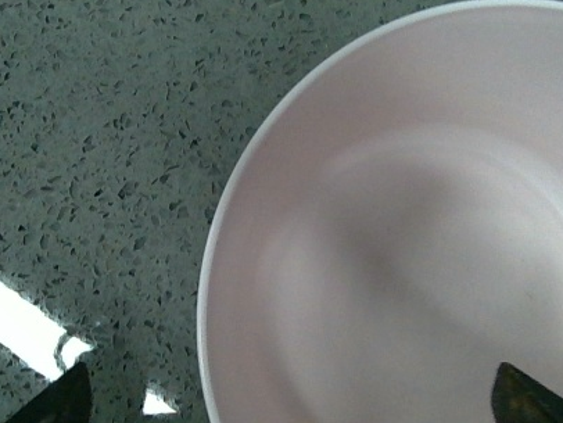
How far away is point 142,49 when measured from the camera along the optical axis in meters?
0.146

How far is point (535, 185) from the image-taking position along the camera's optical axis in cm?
14.6

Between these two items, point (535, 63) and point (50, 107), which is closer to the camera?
point (535, 63)

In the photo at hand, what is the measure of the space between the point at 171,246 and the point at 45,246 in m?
0.032

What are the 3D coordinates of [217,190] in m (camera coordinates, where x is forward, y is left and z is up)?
(0.143, 0.017, 0.005)

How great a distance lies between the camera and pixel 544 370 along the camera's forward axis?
14.4 cm

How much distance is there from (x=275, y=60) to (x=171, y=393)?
91 millimetres

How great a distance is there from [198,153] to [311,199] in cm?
3.1

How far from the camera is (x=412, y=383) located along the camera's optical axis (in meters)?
0.140

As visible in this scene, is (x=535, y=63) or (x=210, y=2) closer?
(x=535, y=63)

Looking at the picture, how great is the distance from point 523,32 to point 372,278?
0.065 m

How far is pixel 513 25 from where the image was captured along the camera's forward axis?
11.0 centimetres

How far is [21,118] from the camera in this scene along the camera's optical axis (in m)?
0.139

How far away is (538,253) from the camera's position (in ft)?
0.484

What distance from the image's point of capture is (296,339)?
139 mm

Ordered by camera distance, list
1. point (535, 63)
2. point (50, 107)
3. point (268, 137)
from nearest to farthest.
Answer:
1. point (268, 137)
2. point (535, 63)
3. point (50, 107)

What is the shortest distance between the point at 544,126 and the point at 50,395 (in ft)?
0.401

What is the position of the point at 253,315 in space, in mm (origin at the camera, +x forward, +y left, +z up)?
(134, 7, -26)

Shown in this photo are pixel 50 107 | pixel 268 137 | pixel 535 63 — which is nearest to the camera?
pixel 268 137

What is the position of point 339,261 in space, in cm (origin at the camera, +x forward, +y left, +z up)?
(14.3, -1.5, -1.3)

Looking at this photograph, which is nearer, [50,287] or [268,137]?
[268,137]

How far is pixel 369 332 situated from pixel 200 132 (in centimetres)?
6.7

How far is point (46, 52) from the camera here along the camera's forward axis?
0.470 feet
